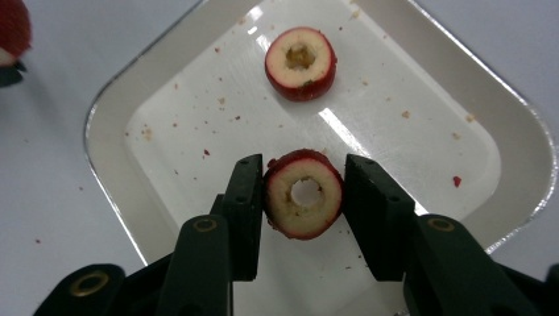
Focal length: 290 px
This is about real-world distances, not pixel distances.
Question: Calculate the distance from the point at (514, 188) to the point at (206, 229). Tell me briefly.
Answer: Around 10.7cm, point to point.

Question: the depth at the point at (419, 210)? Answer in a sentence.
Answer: I'd say 11.4cm.

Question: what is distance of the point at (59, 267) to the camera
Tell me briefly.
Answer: About 14.7cm.

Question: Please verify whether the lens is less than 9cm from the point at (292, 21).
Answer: no

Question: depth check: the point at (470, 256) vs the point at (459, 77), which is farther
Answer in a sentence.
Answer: The point at (459, 77) is further.

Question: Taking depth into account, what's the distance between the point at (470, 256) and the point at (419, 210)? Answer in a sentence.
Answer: That's roughly 6.2cm.

